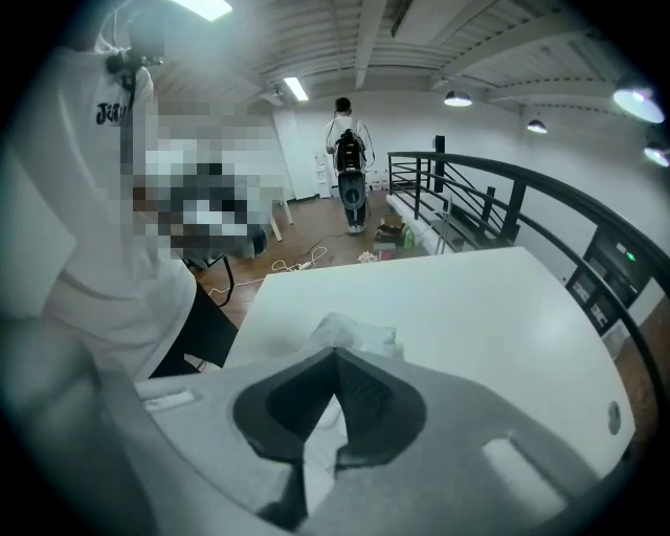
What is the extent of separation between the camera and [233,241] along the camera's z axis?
0.115 m

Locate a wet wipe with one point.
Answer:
[320, 461]

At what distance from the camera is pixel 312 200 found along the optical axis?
4154 mm

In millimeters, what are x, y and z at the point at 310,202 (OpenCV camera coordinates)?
(-731, -1818, 3996)

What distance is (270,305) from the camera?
343 mm

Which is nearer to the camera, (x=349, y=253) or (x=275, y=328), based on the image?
(x=275, y=328)

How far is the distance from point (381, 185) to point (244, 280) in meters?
4.005

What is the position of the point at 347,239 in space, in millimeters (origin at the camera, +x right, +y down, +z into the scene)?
(131, -442, 2198)

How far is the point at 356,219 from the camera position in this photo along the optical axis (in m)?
2.191

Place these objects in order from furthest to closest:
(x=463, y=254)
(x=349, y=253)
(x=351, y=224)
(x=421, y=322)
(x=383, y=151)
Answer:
(x=383, y=151), (x=351, y=224), (x=349, y=253), (x=463, y=254), (x=421, y=322)

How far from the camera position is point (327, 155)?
359.3cm

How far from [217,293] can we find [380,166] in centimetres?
455.7

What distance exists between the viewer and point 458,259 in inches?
13.53

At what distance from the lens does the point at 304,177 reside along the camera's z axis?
12.765 feet

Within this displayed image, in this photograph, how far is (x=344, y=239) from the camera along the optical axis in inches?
86.89

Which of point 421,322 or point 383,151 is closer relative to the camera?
point 421,322

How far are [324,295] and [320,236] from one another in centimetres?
215.3

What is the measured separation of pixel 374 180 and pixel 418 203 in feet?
8.240
